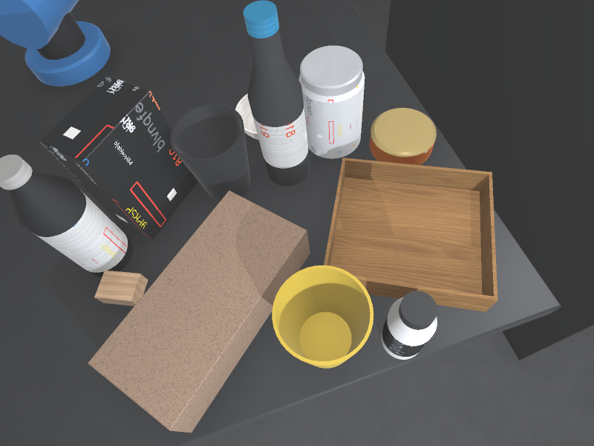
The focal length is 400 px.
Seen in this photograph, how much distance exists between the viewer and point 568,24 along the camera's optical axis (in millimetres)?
590

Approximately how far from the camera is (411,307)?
333 millimetres

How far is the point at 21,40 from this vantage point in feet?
2.03

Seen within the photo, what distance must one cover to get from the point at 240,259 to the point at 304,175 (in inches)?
6.52

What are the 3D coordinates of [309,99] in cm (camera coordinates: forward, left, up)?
(46.8, -1.5, 14.5)

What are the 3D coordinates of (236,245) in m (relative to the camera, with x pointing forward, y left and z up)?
(0.432, 0.066, -0.025)

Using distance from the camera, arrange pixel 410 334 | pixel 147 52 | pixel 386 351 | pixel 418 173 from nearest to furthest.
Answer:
1. pixel 410 334
2. pixel 386 351
3. pixel 418 173
4. pixel 147 52

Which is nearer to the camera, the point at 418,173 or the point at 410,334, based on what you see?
the point at 410,334

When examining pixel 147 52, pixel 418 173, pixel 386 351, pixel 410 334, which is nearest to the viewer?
pixel 410 334

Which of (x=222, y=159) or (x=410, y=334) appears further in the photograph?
(x=222, y=159)

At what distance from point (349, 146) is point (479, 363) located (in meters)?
0.81

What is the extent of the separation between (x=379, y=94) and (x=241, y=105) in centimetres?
21.0

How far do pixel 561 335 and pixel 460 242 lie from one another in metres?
0.56

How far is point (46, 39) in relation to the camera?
60.8 centimetres

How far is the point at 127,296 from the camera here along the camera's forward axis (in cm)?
45.9

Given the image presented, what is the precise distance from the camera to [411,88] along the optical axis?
3.740ft

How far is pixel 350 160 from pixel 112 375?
353 mm

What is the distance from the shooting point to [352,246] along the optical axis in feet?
1.58

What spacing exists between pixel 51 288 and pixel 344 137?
415 millimetres

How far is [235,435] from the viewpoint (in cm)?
102.1

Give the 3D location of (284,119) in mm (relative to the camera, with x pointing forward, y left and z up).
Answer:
(430, 14, 112)

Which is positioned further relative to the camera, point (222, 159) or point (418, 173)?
point (418, 173)

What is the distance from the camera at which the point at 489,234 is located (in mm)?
440
